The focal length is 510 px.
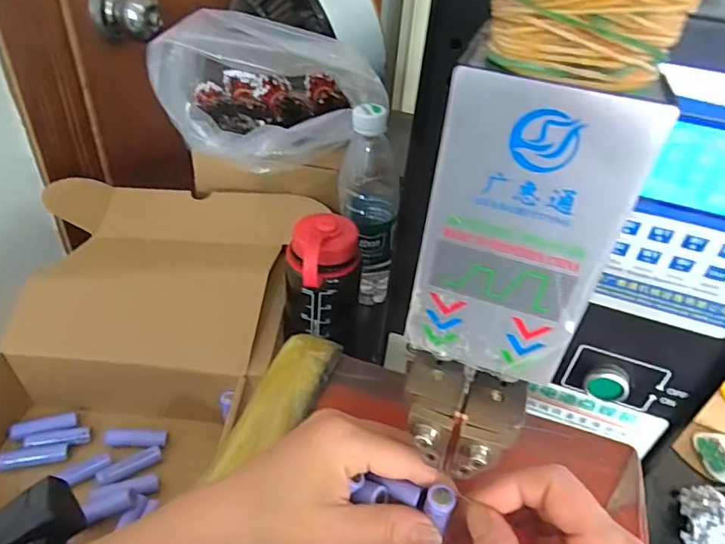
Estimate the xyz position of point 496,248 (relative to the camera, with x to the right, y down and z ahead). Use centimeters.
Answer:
(5.1, -0.9, 19.7)

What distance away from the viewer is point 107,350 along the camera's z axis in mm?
561

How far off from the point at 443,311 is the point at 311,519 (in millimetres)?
120

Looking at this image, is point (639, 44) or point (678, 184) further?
point (678, 184)

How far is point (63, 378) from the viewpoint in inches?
19.29

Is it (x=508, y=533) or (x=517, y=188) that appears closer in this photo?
(x=517, y=188)

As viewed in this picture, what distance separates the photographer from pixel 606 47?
15.3 cm

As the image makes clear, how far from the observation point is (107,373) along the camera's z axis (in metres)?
0.526

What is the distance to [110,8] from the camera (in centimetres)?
60.4

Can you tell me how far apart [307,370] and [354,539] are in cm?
13.5

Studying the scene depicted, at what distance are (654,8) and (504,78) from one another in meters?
0.043

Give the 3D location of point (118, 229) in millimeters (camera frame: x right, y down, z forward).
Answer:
(-277, -48, 583)

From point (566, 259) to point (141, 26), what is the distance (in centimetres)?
59.6

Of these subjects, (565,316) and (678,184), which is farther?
(678,184)

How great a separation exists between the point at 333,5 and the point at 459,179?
66.0 cm

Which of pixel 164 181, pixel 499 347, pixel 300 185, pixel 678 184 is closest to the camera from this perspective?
pixel 499 347

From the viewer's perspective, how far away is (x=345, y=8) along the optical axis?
2.449 ft

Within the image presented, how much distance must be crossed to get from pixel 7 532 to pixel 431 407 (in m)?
0.226

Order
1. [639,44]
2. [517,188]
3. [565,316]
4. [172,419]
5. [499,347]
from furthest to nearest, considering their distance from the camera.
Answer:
[172,419]
[499,347]
[565,316]
[517,188]
[639,44]

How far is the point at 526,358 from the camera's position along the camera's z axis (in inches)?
8.67

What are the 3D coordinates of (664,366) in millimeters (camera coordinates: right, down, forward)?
(208, 65, 353)

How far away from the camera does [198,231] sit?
0.662 meters

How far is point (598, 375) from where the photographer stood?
1.198 ft
